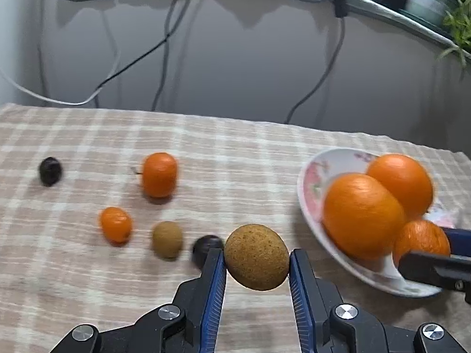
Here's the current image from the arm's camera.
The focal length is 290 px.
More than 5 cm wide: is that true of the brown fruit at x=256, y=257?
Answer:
Nope
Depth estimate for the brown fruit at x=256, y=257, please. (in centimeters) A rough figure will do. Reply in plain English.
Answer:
Roughly 11 cm.
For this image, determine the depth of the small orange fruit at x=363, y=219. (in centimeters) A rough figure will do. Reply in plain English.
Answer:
It's roughly 19 cm from the lens.
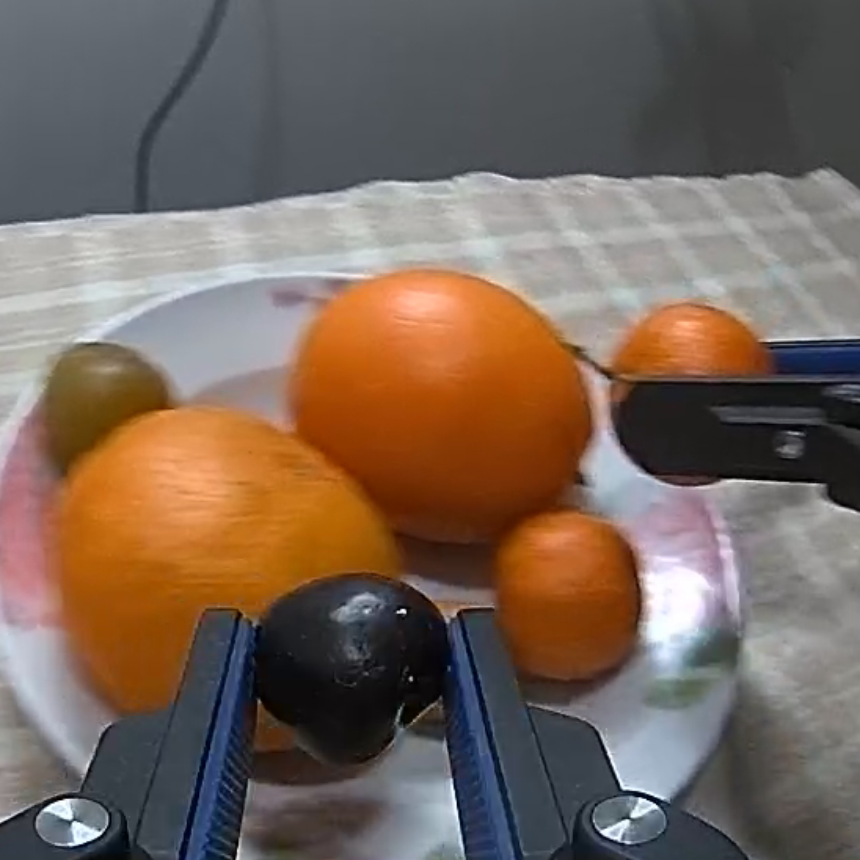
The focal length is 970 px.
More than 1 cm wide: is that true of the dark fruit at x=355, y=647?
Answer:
Yep
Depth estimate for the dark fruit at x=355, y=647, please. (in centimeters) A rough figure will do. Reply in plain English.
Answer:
Roughly 12 cm.
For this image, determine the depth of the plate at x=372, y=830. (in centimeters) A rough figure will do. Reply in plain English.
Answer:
It's roughly 17 cm from the lens.
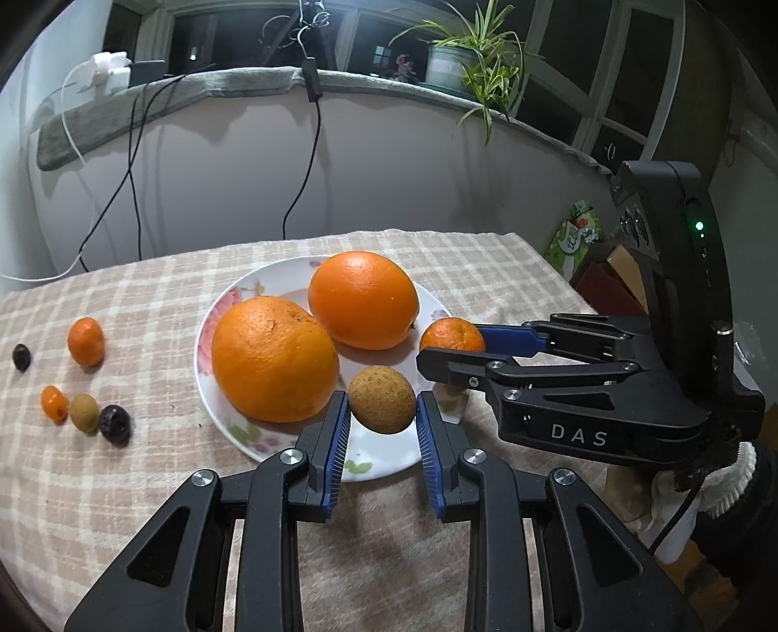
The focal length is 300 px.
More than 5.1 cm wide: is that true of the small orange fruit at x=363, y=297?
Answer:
Yep
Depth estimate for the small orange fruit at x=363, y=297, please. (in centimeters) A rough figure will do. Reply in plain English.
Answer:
Roughly 18 cm.
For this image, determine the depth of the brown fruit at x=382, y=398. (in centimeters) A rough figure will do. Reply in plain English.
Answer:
It's roughly 11 cm from the lens.
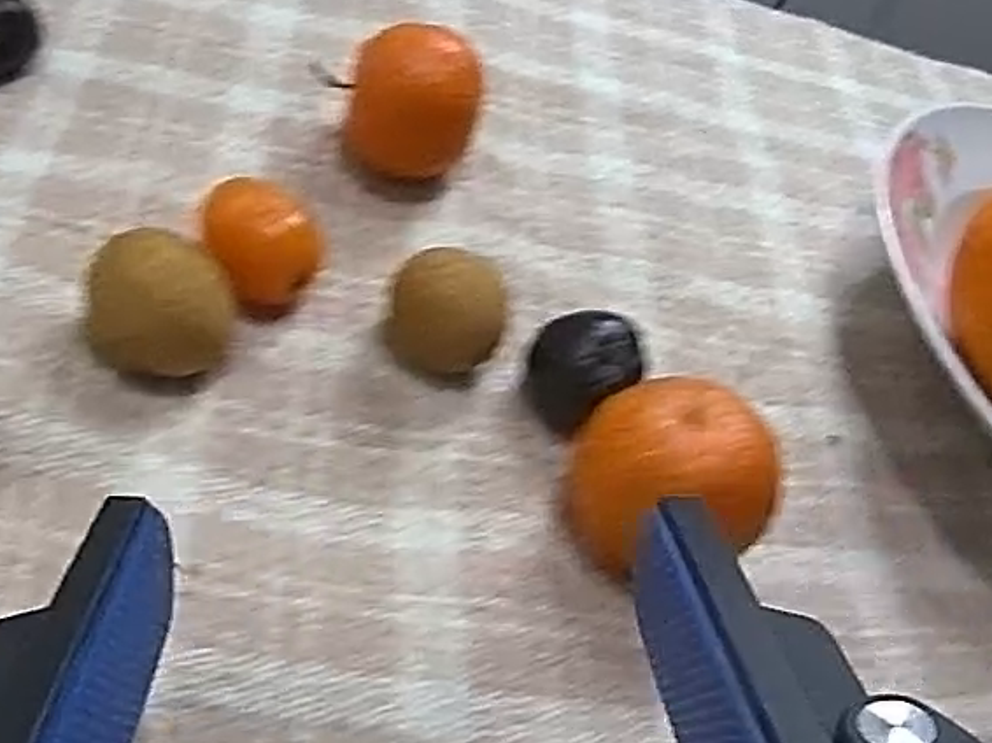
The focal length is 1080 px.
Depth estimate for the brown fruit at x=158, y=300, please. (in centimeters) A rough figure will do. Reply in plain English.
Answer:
Roughly 19 cm.
